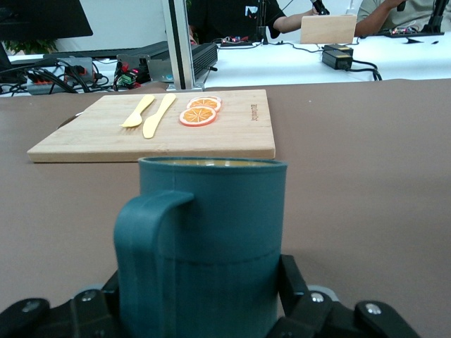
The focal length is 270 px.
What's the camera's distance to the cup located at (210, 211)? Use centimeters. 11.0 cm
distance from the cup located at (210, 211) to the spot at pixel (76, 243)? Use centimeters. 18.5 cm
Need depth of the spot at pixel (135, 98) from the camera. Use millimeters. 525 mm
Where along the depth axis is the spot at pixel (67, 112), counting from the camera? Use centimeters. 52.9 cm
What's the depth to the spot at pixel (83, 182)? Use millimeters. 319 mm
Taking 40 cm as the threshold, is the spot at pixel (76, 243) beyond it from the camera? No
